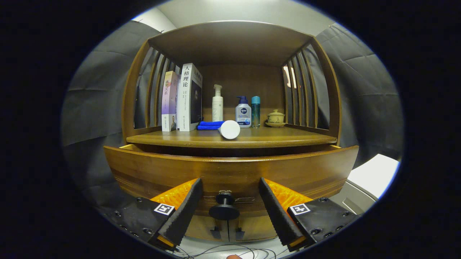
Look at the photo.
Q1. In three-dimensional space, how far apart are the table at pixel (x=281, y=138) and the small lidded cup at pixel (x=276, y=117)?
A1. 24.0 centimeters

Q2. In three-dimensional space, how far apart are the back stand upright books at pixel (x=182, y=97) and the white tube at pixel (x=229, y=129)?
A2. 22.4 centimeters

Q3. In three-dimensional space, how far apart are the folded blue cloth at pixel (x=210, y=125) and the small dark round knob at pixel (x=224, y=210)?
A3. 31.2 centimeters

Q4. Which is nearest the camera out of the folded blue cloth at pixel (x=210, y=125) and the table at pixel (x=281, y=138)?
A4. the table

